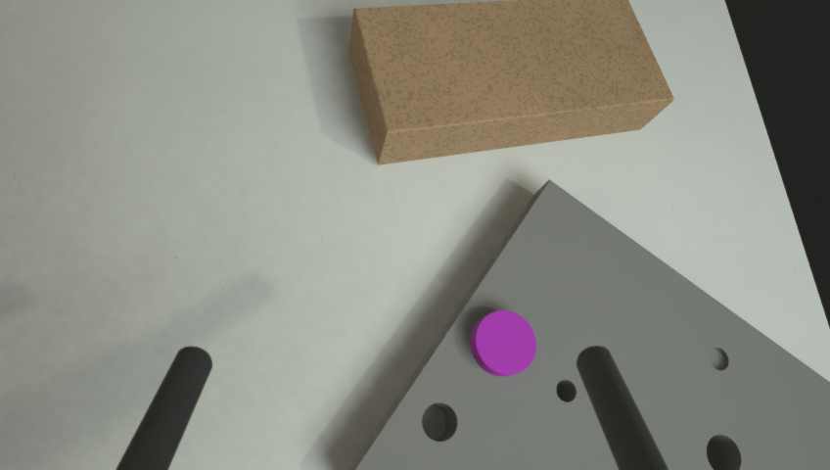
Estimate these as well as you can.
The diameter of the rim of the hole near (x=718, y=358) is 0.012 m.
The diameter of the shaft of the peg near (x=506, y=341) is 0.029 m.
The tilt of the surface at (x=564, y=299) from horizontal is 0°.
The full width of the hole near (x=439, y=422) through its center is 0.016 m.
